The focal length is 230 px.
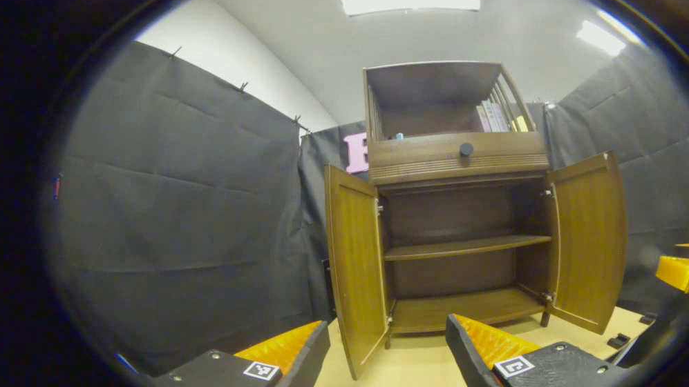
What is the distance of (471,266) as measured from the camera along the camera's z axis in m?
0.800

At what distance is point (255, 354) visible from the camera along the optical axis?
109mm

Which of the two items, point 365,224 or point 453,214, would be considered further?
point 453,214

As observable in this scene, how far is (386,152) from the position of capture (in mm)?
666

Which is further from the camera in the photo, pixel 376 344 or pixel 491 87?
pixel 491 87

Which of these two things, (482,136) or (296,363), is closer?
(296,363)

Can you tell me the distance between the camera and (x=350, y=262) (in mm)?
464

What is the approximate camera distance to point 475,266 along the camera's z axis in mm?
796

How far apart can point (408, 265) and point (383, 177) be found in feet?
1.621

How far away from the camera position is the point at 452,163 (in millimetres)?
587

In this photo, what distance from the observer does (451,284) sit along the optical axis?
818 millimetres

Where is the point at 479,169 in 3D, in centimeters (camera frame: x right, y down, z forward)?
(38.7, -8.7, 55.3)

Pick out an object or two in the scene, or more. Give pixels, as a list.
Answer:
- table (407, 377)

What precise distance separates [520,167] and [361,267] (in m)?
0.568

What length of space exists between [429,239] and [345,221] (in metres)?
0.535

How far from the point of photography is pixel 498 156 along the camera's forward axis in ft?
1.754

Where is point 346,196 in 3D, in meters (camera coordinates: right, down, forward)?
(0.004, 0.007, 0.508)

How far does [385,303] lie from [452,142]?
61.8 cm
